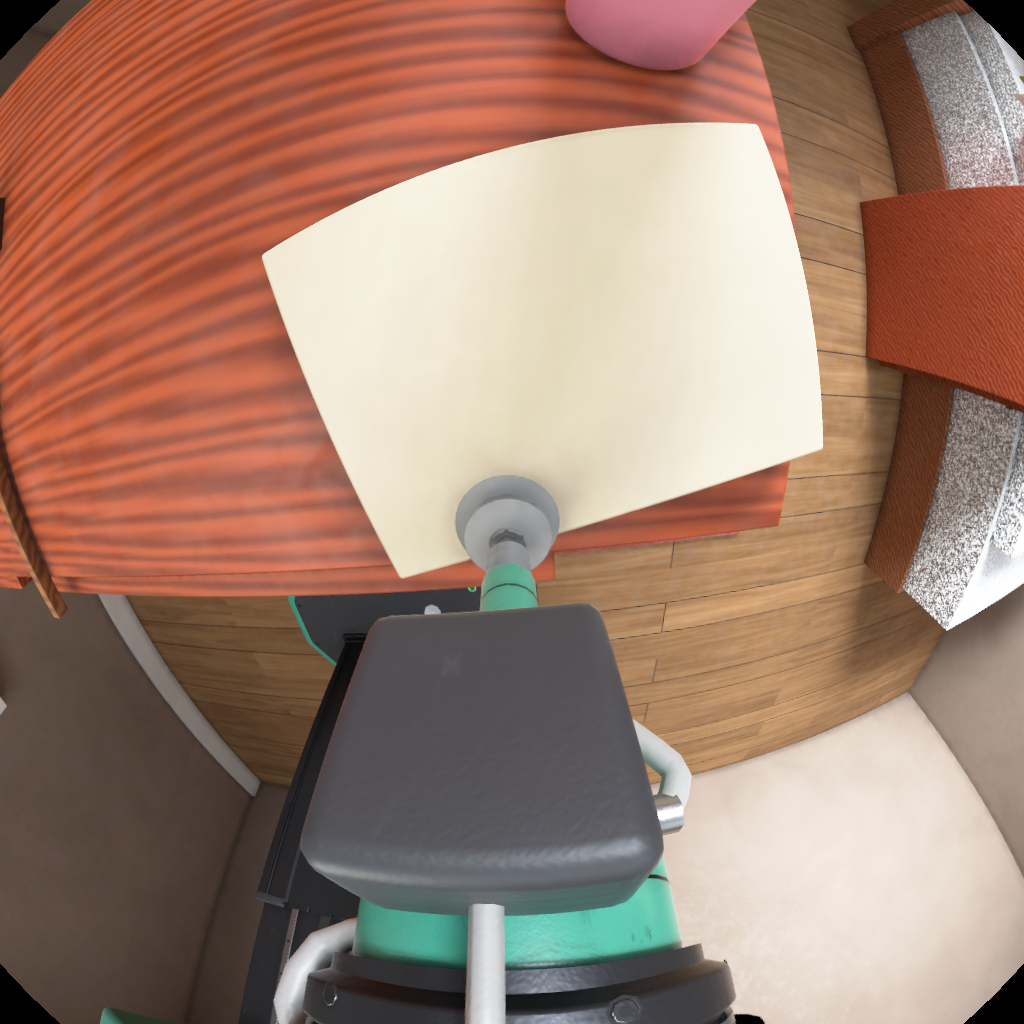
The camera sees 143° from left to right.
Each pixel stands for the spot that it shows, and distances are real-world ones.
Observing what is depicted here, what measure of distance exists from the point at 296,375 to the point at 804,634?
183.6 cm

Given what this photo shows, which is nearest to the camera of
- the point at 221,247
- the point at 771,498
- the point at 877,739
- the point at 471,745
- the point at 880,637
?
the point at 471,745

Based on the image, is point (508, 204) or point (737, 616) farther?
point (737, 616)

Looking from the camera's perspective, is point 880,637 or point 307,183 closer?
point 307,183

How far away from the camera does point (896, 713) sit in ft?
5.382

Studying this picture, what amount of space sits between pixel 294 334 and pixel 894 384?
5.231 ft

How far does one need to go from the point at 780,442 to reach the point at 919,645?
9.246ft

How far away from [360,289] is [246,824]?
2.785m

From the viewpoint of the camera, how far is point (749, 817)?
1.451 m

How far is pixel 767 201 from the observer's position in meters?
0.114

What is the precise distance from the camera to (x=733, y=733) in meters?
1.613

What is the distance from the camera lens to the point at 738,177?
111 mm

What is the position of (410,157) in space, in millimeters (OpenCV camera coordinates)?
(-45, -157, 131)

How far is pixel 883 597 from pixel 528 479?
80.79 inches

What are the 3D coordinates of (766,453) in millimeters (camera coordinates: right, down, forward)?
(117, -27, 164)

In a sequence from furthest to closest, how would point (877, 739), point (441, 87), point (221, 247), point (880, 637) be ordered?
point (877, 739) > point (880, 637) > point (221, 247) > point (441, 87)

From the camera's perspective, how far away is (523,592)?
120mm

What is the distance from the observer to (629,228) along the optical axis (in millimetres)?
124

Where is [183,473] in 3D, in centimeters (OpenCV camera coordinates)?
(-19.7, -2.3, 19.2)

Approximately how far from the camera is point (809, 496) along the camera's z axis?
106.9 centimetres

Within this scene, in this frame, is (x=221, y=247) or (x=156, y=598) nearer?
(x=221, y=247)

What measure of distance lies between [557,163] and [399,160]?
0.246 feet

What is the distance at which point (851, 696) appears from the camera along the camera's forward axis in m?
1.617
